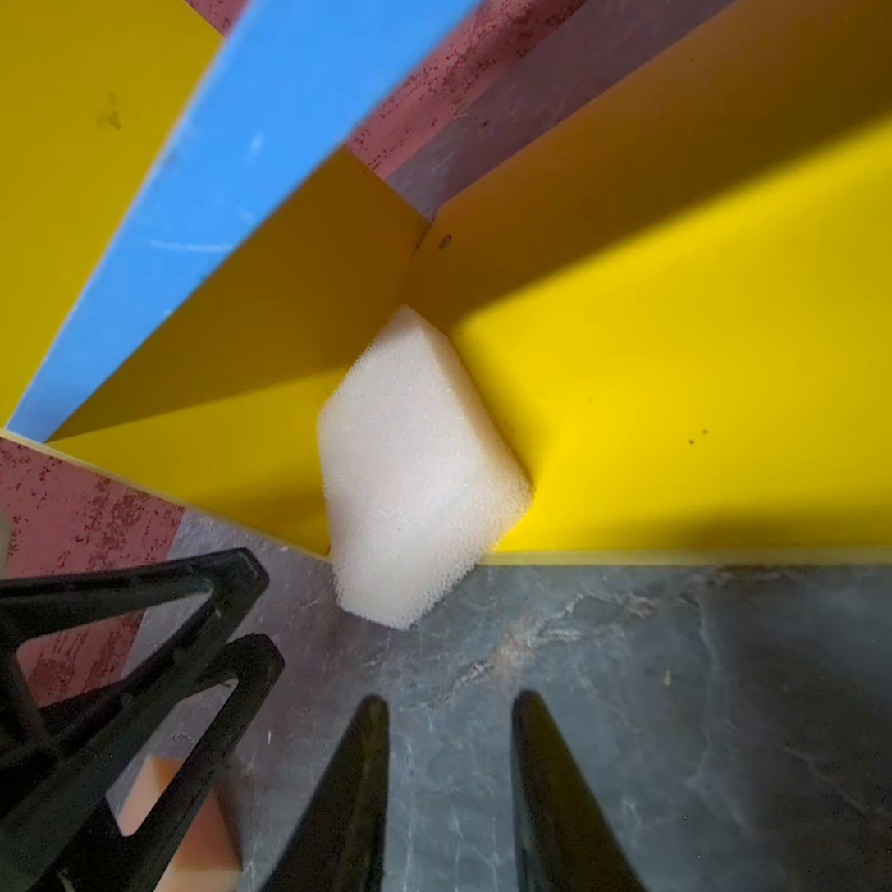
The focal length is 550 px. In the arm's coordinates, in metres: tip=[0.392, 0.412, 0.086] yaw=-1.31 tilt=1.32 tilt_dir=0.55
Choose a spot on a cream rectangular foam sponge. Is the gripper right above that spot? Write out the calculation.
Cream rectangular foam sponge: pixel (426, 482)
Where the gripper would land: (658, 776)
Offset right in the picture ~ -0.036 m
Offset up in the picture ~ 0.078 m
Picture right, in the arm's axes = (cos(yaw), sin(yaw)) = (cos(-1.31), sin(-1.31)) = (0.258, -0.966)
Picture up, in the arm's axes = (-sin(yaw), cos(yaw)) = (0.966, 0.258)
Move = offset right * picture right + offset up * picture up = -0.036 * (0.258, -0.966) + 0.078 * (0.966, 0.258) = (0.066, 0.055) m
Target = tip + move = (0.392, 0.412) + (0.066, 0.055) = (0.458, 0.467) m
Distance to move = sqrt(0.066**2 + 0.055**2) = 0.086 m
Lined up (within 0.02 m)? 0.086 >= 0.02, so no
